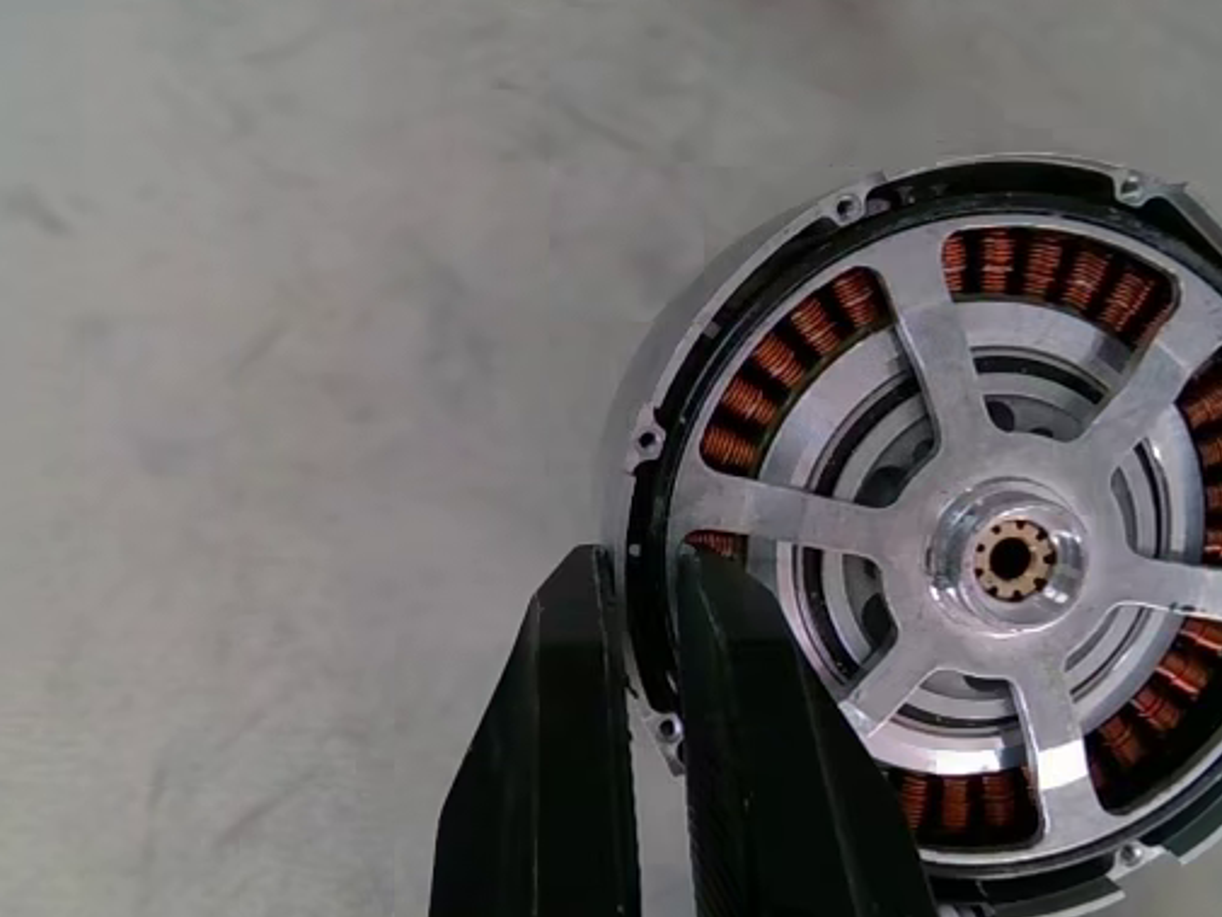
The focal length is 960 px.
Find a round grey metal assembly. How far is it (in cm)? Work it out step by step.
Position in the image: (988, 407)
Endpoints: (956, 898), (966, 160)
Size in pixels = √((966 - 956)² + (898 - 160)²) = 738 px
Physical size ≈ 7.8 cm
Depth = focal length × physical size / size in pixels = 960 × 7.8 / 738 = 10.1 cm
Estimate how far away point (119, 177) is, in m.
0.153
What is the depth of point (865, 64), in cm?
17.1
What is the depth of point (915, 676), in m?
0.099
